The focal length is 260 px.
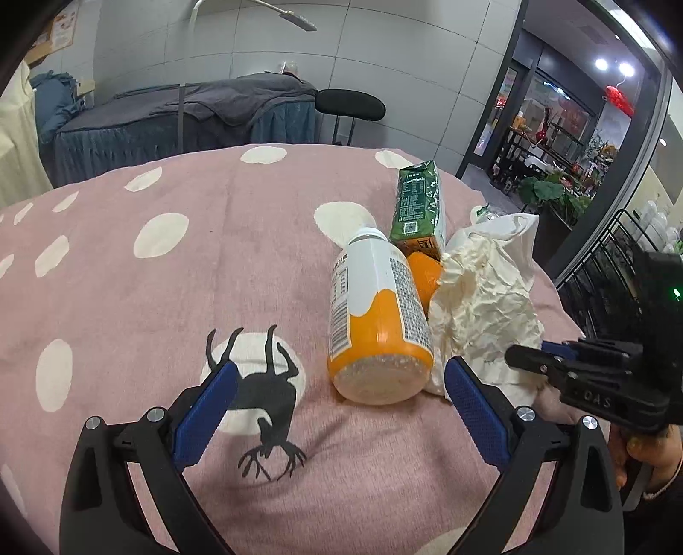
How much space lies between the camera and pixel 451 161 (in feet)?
3.635

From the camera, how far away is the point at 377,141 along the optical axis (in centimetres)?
113.7

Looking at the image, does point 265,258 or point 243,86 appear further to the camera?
point 243,86

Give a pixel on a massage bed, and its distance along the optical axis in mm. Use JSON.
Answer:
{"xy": [191, 115], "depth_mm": 505}

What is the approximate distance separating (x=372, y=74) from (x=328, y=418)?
1.296 meters

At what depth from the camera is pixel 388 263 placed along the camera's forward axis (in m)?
0.161

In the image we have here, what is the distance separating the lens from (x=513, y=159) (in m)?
3.024

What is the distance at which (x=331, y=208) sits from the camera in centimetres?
27.1

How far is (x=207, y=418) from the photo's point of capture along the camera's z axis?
0.078 metres

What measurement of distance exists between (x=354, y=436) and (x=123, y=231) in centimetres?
30.8

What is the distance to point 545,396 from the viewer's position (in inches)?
6.35

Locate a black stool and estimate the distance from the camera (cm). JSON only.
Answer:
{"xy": [350, 105], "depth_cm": 94.1}

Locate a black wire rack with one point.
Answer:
(606, 265)

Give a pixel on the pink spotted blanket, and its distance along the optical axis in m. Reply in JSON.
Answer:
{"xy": [170, 299], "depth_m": 0.175}

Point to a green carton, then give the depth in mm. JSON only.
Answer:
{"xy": [421, 209], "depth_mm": 231}

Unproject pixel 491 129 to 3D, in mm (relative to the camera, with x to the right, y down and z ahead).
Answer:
(2386, -2516, 3147)

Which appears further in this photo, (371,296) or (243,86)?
(243,86)

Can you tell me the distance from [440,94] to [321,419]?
1.285m

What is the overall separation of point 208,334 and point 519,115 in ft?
15.215

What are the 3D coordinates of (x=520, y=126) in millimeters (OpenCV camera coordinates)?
(2721, -2453, 2764)

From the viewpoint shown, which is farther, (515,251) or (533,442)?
(515,251)

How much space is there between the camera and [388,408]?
0.147 metres
